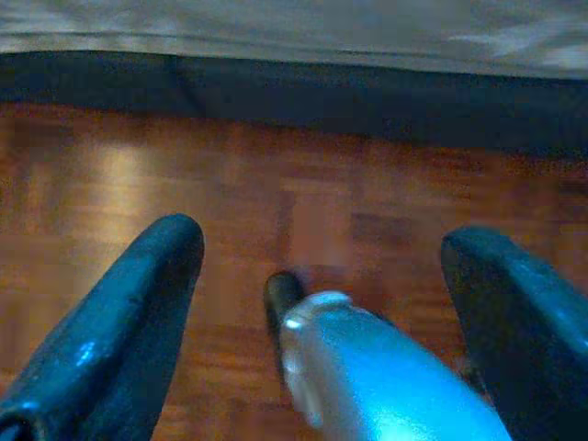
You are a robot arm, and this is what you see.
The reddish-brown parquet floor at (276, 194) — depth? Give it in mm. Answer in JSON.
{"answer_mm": 660}
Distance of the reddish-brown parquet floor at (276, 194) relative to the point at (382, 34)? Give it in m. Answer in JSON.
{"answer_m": 0.367}
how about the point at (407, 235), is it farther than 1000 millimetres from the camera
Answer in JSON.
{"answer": false}
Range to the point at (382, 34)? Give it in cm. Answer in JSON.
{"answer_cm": 33.1}
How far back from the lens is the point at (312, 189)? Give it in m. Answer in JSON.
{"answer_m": 0.665}
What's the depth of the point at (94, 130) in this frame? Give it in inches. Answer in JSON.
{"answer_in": 25.7}
